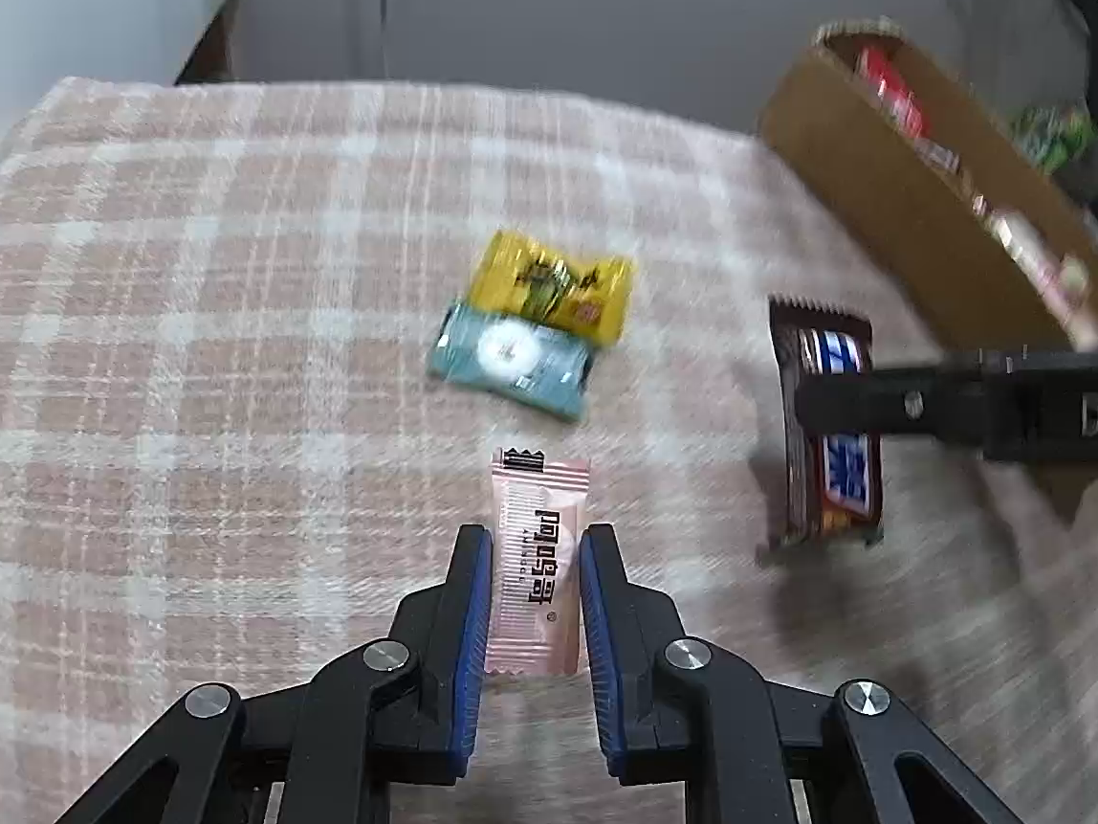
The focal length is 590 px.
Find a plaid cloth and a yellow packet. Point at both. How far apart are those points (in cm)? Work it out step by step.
Plaid cloth: pixel (177, 456), depth ≈ 13.5 cm
Yellow packet: pixel (528, 279), depth ≈ 17.8 cm
Offset across the image ≈ 10.6 cm
Depth offset = 17.8 - 13.5 = 4.3 cm
Total distance = sqrt(offset across the image^2 + depth offset^2) = sqrt(10.6^2 + 4.3^2) = 11.4 cm
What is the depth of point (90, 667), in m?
0.104
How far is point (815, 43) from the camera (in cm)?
21.3
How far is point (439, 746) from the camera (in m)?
0.065
